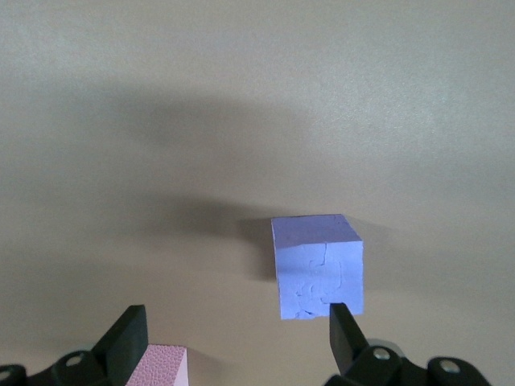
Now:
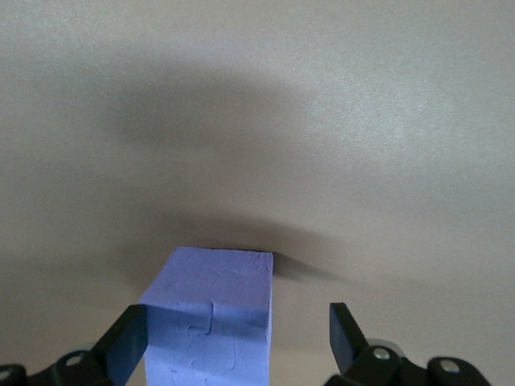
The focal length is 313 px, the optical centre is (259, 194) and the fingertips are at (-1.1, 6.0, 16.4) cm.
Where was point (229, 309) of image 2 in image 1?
[337, 245]
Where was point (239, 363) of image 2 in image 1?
[344, 283]
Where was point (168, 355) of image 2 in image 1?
[296, 284]
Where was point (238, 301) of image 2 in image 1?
[341, 239]
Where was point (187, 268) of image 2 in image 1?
[291, 228]
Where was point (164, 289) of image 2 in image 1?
[287, 240]
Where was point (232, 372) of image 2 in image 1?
[339, 290]
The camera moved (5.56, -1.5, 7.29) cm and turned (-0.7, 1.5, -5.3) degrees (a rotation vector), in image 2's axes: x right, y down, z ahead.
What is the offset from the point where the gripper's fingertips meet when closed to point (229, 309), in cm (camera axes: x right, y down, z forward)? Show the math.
In image 1: (337, 245)
Lens distortion: small
With the camera's turn undone = (337, 245) rotated by (0.7, -1.5, 5.3) degrees = (323, 247)
Disparity in x = 323 - 229 = 94 px
Pixels from centre = 323 - 259 = 64 px
Depth = (focal length · move right - pixels from centre · move ahead) / disparity = (313 · 5.56 - 64 · 7.29) / 94 = (1740.28 - 466.56) / 94 = 1273.72 / 94 = 13.6 cm
Right of the camera = (x - centre x) · depth / focal length = (229 - 259) · 13.6 / 313 = -1.3 cm
Down from the camera = (y - centre y) · depth / focal length = (309 - 194) · 13.6 / 313 = 5.0 cm
Offset = (right, down, depth) - fingertips = (-1.3, 5.0, 13.6) - (-1.1, 6.0, 16.4) = (-0.2, -1.0, -2.8) cm
Would the fingertips close on that exact spot? maybe
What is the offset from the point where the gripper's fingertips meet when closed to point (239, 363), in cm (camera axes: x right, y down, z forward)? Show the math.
In image 1: (344, 283)
Lens distortion: small
With the camera's turn undone = (344, 283) rotated by (0.7, -1.5, 5.3) degrees = (327, 285)
Disparity in x = 327 - 239 = 88 px
Pixels from centre = 327 - 259 = 68 px
Depth = (focal length · move right - pixels from centre · move ahead) / disparity = (313 · 5.56 - 68 · 7.29) / 88 = (1740.28 - 495.72) / 88 = 1244.56 / 88 = 14.1 cm
Right of the camera = (x - centre x) · depth / focal length = (239 - 259) · 14.1 / 313 = -0.9 cm
Down from the camera = (y - centre y) · depth / focal length = (363 - 194) · 14.1 / 313 = 7.6 cm
Offset = (right, down, depth) - fingertips = (-0.9, 7.6, 14.1) - (-1.1, 6.0, 16.4) = (0.2, 1.6, -2.3) cm
Would the fingertips close on that exact spot? maybe
